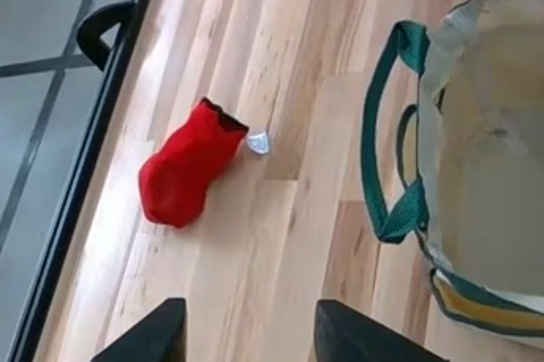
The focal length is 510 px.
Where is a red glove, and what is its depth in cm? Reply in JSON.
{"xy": [179, 173], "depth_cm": 50.6}
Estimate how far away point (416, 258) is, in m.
0.42
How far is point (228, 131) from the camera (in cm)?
51.0
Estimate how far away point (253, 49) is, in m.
0.59
